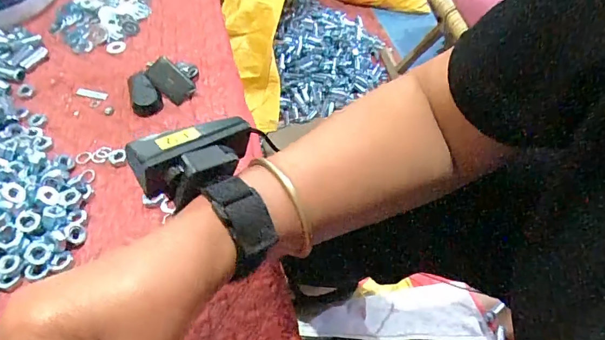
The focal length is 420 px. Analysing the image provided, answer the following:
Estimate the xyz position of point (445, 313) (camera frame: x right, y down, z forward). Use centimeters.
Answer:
(24.3, 24.4, 72.4)

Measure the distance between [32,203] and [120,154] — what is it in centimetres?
8.1

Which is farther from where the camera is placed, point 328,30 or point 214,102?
point 328,30

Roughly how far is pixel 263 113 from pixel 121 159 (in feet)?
2.09

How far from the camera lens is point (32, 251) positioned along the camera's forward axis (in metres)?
0.32

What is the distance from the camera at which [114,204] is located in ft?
1.21

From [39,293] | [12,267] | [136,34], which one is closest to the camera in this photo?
[39,293]

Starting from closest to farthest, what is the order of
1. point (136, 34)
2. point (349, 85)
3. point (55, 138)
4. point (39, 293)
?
point (39, 293) → point (55, 138) → point (136, 34) → point (349, 85)

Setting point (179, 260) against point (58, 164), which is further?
point (58, 164)

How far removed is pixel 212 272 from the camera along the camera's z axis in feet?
0.70

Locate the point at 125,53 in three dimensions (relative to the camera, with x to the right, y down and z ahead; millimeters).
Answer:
(-204, -134, 488)

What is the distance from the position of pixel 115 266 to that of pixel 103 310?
24mm

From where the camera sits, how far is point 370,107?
29.7 cm

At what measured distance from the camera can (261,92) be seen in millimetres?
1018

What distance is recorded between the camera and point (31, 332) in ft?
0.55

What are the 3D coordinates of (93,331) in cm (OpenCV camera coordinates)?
(-8.8, 6.8, 17.8)

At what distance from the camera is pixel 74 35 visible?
509 millimetres

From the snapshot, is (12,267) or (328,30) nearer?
(12,267)

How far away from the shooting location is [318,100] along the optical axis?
106.1cm

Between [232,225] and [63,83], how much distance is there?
1.134ft

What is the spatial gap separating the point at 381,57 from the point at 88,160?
952 millimetres

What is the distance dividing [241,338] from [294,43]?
90.9 centimetres

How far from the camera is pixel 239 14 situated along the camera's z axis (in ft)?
3.32
